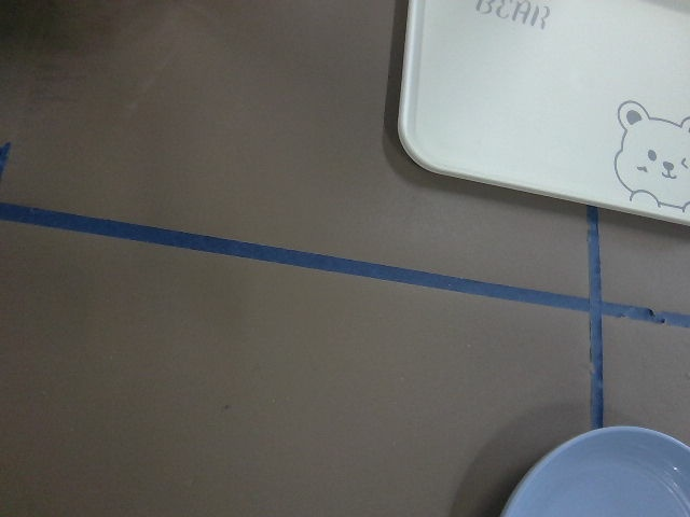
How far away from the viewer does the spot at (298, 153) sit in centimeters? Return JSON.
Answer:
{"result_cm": 33.5}
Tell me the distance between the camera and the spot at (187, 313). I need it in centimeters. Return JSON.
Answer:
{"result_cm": 29.7}
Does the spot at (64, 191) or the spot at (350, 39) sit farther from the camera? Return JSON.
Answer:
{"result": "spot at (350, 39)"}
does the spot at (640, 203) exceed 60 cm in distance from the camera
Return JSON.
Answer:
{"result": false}
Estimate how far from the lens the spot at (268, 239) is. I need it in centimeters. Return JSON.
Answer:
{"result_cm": 31.8}
